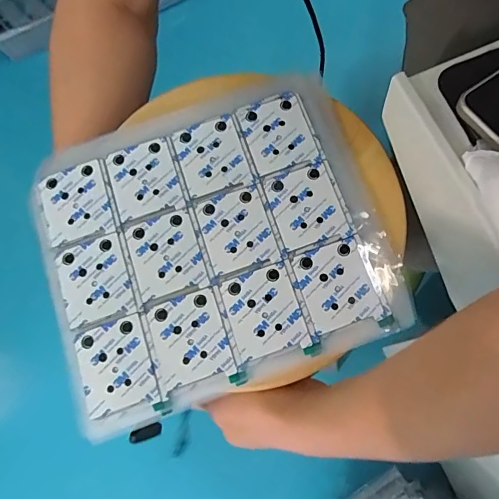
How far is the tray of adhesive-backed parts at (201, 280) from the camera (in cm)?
34.1
